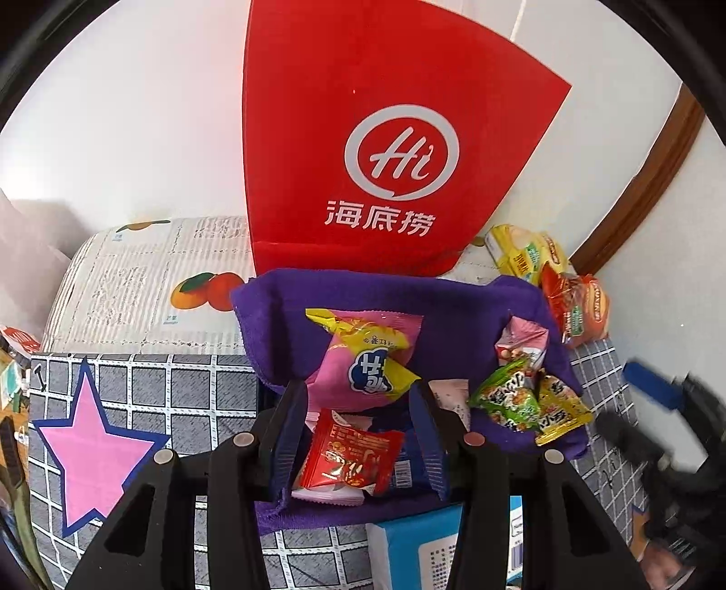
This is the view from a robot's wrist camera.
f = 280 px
[request] Need depth of the tall red paper bag @ (386, 159) from the camera.
[reply] 6.9 inches
[request] Depth to the red snack packet @ (352, 459), please.
[reply] 6.4 inches
[request] Please identify which of the pink-and-yellow packet @ (363, 359) and the purple cloth @ (454, 309) is nearest the camera.
[reply] The pink-and-yellow packet
[request] I need to know: is point (367, 256) nearer the camera than point (516, 458) is?
[reply] Nope
[request] What depth would a depth sensor at the camera report for point (373, 346)?
[reply] 7.3 inches
[request] Checking: how far is point (463, 360) from my camera right now?
[reply] 10.6 inches
